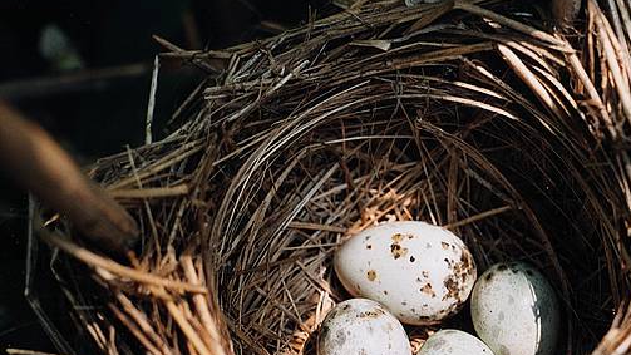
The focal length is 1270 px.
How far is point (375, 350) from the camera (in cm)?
16.8
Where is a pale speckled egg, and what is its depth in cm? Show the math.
Location: (408, 270)
Opposite edges: (335, 255), (474, 282)
Apparent span = √((474 - 335)² + (282 - 255)²) = 142 px
Physical span ≈ 1.9 cm
Depth = focal length × physical span / apparent span = 1270 × 1.9 / 142 = 17.0 cm
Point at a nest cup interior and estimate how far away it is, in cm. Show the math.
Location: (389, 182)
Opposite edges: (208, 238), (581, 190)
Apparent span = √((581 - 208)² + (238 - 190)²) = 376 px
Physical span ≈ 5.2 cm
Depth = focal length × physical span / apparent span = 1270 × 5.2 / 376 = 17.6 cm
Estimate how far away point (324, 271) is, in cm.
18.3
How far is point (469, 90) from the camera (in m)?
0.171
